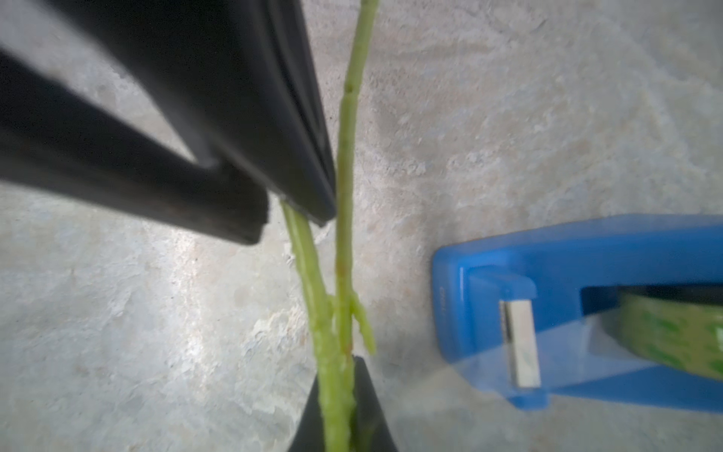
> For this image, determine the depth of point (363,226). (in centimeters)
12.3 cm
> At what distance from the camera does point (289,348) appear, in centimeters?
12.3 cm
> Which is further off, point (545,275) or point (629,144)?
Point (629,144)
